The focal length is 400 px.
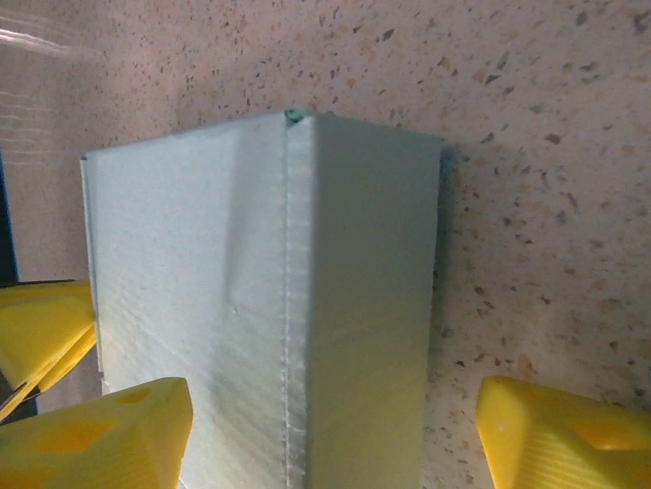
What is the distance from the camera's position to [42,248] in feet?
1.432

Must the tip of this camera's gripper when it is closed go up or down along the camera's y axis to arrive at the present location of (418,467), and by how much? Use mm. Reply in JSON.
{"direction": "down", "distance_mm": 24}

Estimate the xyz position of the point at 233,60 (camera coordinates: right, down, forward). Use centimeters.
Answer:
(-3.7, -7.4, 15.7)

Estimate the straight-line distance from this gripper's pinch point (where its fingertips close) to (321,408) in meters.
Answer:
0.017

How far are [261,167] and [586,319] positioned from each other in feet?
0.239

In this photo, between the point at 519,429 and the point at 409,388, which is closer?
the point at 519,429

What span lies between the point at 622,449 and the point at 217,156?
8.9 cm

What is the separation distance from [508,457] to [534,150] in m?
0.064

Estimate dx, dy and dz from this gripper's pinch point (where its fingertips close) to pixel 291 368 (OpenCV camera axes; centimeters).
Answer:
(-0.8, -1.2, -1.6)

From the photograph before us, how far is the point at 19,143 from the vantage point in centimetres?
46.0

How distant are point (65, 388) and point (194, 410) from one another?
0.413 m

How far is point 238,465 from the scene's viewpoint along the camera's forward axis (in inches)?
3.76

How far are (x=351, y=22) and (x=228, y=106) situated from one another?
0.067 metres

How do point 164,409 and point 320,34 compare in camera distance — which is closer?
point 164,409

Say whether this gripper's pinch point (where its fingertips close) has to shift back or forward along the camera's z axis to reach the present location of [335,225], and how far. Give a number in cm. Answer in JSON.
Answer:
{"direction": "back", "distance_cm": 2.4}

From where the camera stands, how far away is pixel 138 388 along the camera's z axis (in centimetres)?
8.4

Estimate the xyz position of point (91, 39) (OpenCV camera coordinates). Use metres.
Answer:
(-0.158, -0.140, 0.263)

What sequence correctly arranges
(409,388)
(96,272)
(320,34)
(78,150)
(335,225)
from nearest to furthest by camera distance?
(335,225)
(409,388)
(320,34)
(96,272)
(78,150)

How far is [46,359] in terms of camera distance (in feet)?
0.544

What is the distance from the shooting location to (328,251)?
0.069 meters

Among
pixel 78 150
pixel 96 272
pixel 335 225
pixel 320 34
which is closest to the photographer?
pixel 335 225

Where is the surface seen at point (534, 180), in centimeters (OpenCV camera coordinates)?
(4.5, -1.5, 8.6)

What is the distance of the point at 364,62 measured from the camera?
11.4 centimetres

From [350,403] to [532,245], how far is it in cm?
5.3

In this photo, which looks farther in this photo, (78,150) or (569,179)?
(78,150)

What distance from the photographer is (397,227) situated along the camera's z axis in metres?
0.083

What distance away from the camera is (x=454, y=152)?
0.098m
